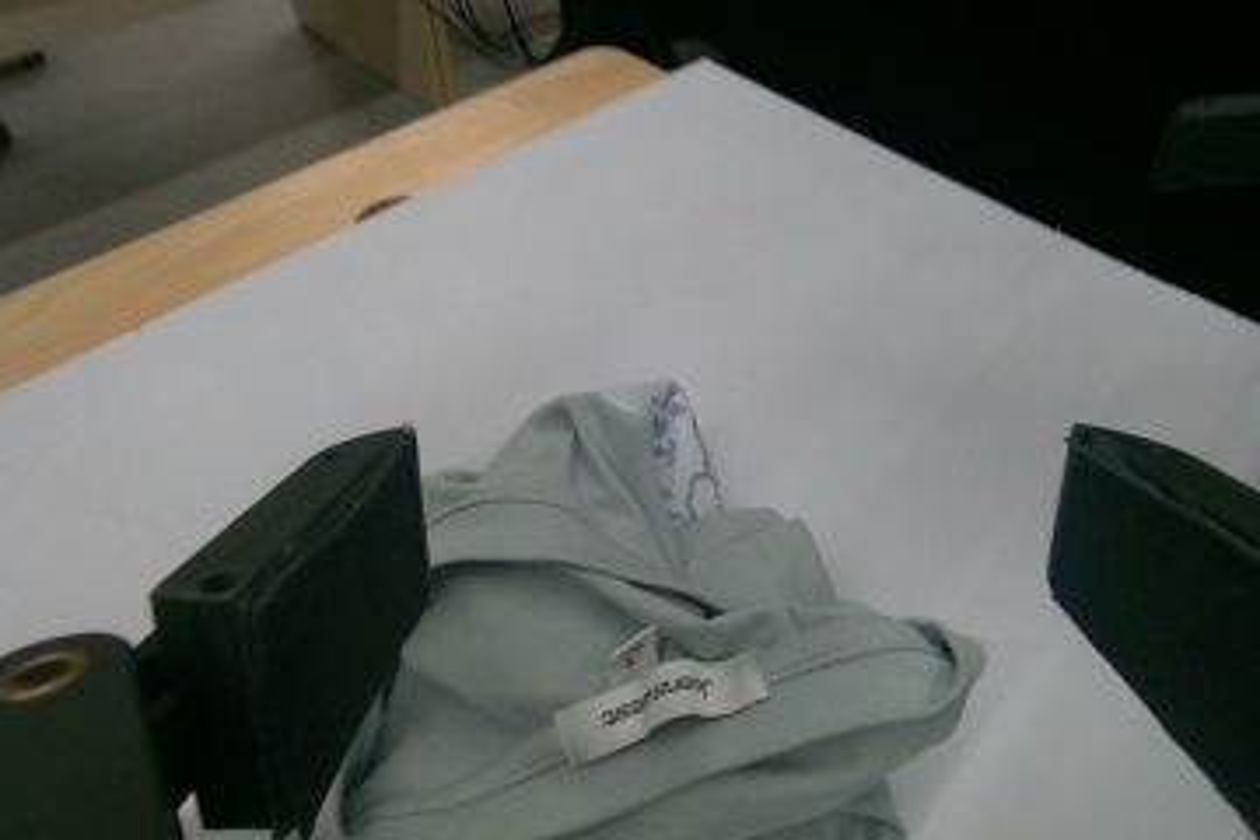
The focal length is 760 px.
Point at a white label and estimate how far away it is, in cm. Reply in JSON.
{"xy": [663, 705], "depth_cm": 18.3}
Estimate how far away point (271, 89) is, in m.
1.670
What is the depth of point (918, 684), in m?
0.174
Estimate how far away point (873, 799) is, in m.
0.215
